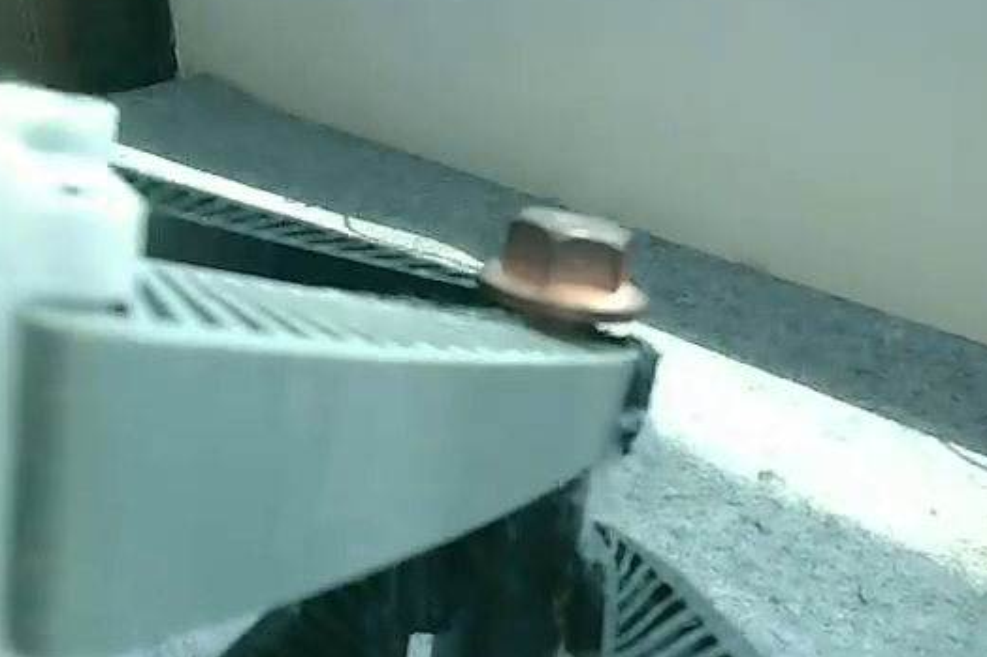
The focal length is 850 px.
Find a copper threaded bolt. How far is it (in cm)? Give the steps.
Position in the image: (560, 268)
Edge pixels: (501, 252), (632, 282)
Size in pixels = √((632 − 501)² + (282 − 252)²) = 134 px
True size ≈ 1.6 cm
Depth = focal length × true size ÷ size in pixels = 850 × 1.6 ÷ 134 = 10.1 cm
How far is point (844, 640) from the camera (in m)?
0.27
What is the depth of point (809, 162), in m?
0.46
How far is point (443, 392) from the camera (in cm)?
6.8
